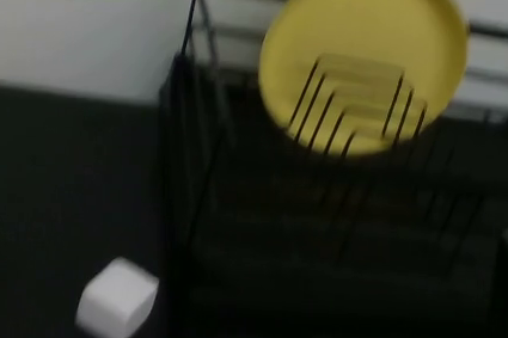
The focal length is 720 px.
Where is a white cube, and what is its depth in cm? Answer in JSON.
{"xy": [116, 302], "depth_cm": 43.4}
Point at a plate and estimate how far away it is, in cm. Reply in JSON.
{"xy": [363, 55], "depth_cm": 65.6}
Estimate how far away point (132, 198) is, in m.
0.568
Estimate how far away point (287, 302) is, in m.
0.495
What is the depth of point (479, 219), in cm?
66.2
